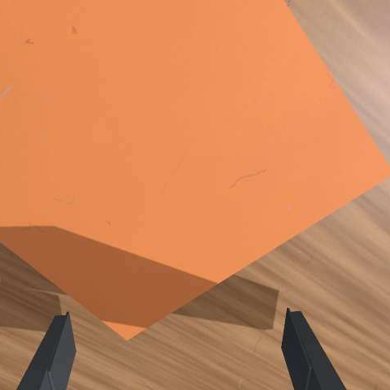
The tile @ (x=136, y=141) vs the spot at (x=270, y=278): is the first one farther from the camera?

no

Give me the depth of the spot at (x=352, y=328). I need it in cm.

Maybe 12.5 centimeters.

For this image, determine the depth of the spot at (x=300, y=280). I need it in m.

0.114 meters, roughly.

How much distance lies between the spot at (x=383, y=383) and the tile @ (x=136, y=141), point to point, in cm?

Approximately 12.0 centimeters.

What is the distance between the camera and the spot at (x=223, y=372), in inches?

Approximately 5.2 inches.

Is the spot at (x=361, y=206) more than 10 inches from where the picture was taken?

no

